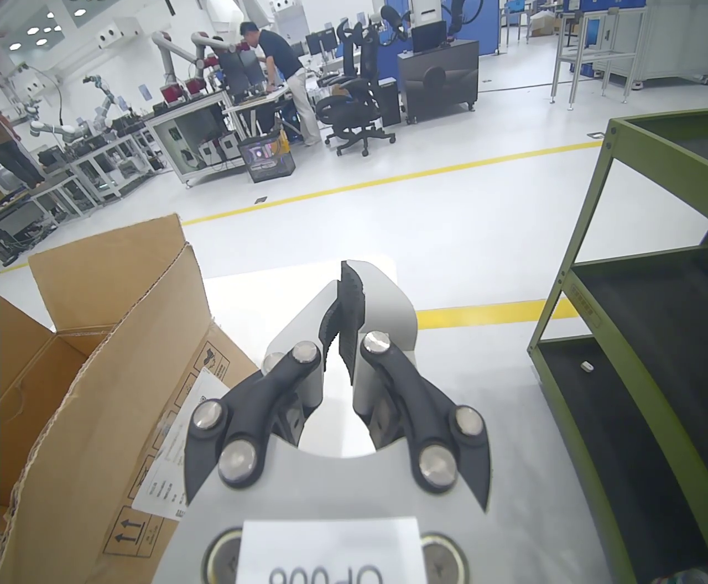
The surface at (425, 434) lies at a distance from the surface at (576, 343) of about 3.3 feet.
The estimated depth of the surface at (287, 23) from the camera is 14.2 feet.
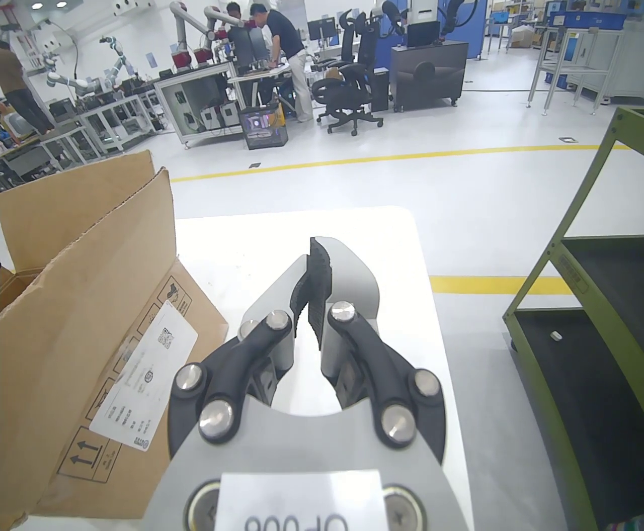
The surface at (524, 301) lies at a distance from the surface at (469, 455) of about 2.1 feet.
The estimated depth of the surface at (469, 455) from the camera is 2.1 feet.
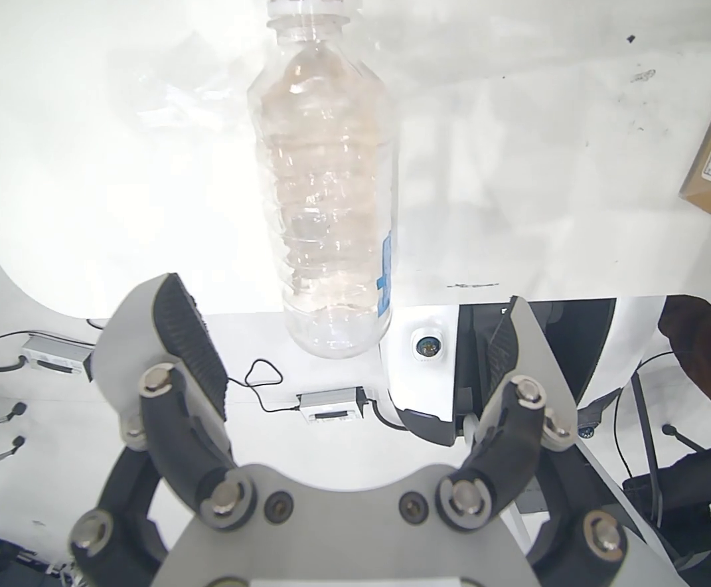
The surface at (52, 151) lies at a distance from the surface at (327, 265) of about 0.6 feet.
The estimated depth of the surface at (283, 455) from the camera is 5.0 feet.
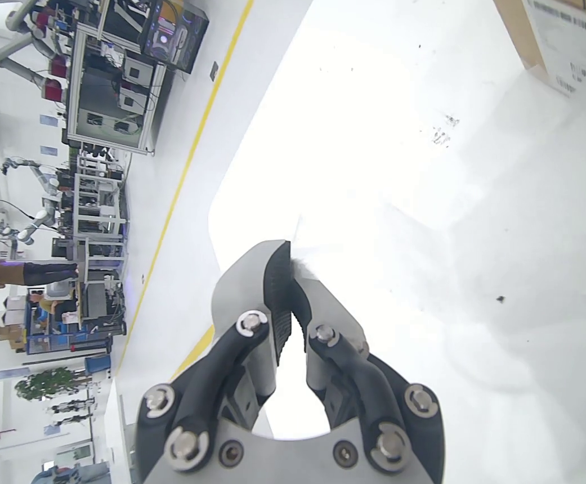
The surface at (411, 231) lies at a distance from the surface at (188, 14) of about 9.1 feet.
The estimated depth of the surface at (411, 231) from the camera is 0.8 feet.
